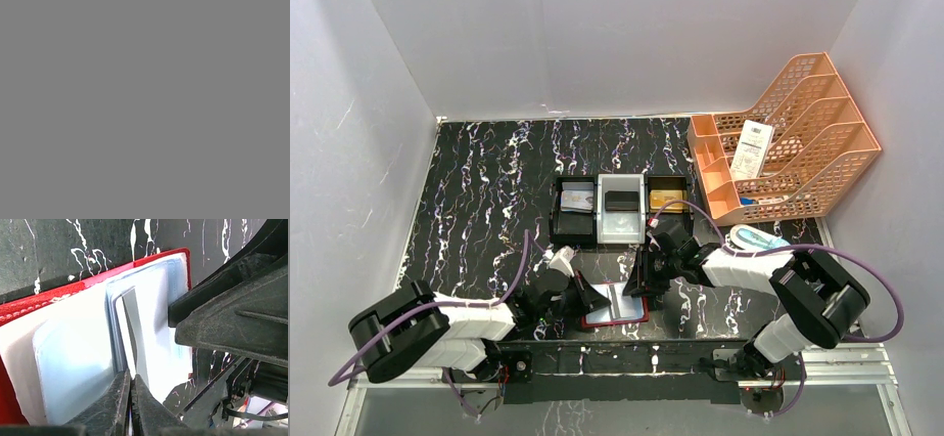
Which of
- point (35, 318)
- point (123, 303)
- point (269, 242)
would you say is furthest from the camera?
point (269, 242)

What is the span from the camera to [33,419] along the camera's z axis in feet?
0.369

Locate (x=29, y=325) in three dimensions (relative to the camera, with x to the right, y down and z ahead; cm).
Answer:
(-4.4, -0.1, 10.6)

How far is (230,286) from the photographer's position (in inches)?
7.10

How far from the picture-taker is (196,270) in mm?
229

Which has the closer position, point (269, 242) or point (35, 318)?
point (35, 318)

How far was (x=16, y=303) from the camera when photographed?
4.09 inches

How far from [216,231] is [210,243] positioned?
0.046 ft

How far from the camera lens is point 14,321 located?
0.101 meters

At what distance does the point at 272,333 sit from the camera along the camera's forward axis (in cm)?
16.0

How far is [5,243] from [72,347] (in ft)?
0.159

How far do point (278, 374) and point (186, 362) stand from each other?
0.833ft

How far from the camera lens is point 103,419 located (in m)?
0.084

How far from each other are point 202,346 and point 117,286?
0.059 metres

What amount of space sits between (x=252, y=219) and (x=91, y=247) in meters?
0.246

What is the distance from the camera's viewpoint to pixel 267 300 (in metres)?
0.153

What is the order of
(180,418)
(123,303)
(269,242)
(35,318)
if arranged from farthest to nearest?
1. (180,418)
2. (269,242)
3. (123,303)
4. (35,318)

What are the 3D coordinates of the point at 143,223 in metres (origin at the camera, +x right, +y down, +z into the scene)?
(-0.001, -0.059, 0.163)

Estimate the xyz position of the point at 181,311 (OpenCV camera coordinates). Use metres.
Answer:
(0.024, -0.010, 0.184)

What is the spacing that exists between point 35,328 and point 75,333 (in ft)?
0.063

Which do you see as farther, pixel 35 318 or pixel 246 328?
pixel 246 328

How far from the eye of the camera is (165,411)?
0.092m

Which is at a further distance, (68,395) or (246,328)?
(246,328)
